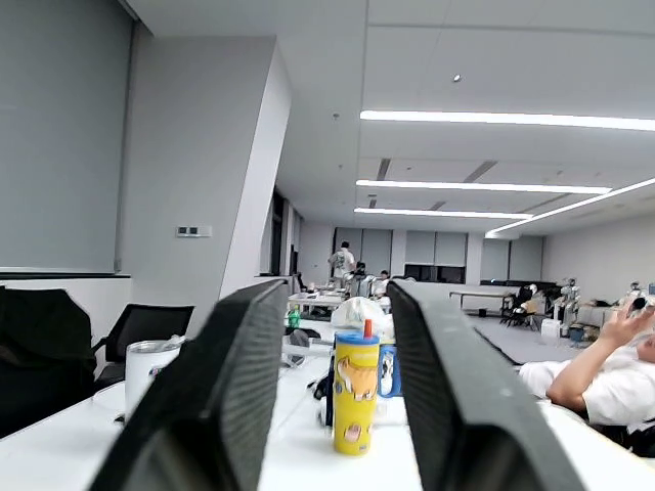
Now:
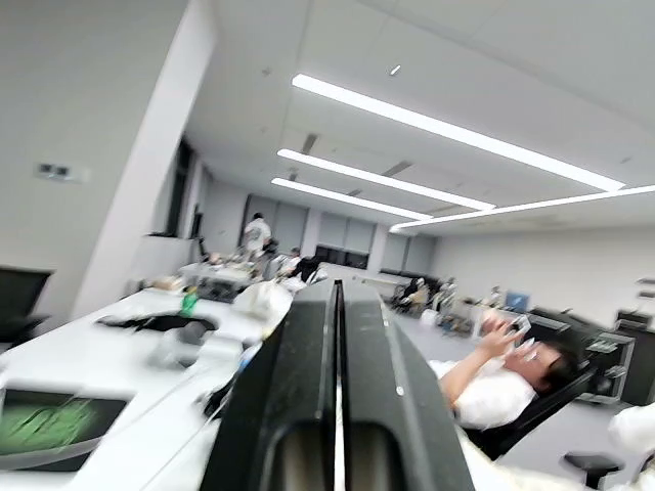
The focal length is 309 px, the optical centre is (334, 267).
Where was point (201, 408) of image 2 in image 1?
[312, 391]
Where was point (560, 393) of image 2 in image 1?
out of view
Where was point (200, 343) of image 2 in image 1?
[305, 345]
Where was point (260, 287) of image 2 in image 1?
[352, 302]
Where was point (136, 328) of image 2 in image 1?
hidden
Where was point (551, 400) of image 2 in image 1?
out of view
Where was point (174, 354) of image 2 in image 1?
[286, 353]
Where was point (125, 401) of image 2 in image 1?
hidden
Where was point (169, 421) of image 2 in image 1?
[287, 400]
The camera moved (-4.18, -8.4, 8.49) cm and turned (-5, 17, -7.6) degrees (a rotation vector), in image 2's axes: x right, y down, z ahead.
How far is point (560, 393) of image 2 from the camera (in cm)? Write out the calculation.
Match in image 1: out of view, so can't triangulate
Depth by eye: about 118.4 cm
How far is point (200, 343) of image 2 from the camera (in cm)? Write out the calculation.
Match in image 1: (305, 345)
Lens distortion: small
Corrected for the turn = (305, 345) rotated by (5, -17, 7.6) degrees = (199, 311)
Disparity in y = 311 - 343 = -32 px
Pixels from centre = 311 - 267 = 44 px
Depth = (focal length * move down - pixels from centre * move ahead) / disparity = (309 * (-8.4) - 44 * 8.49) / (-32) = (-2595.6 - 373.56) / (-32) = -2969.16 / (-32) = 92.8 cm
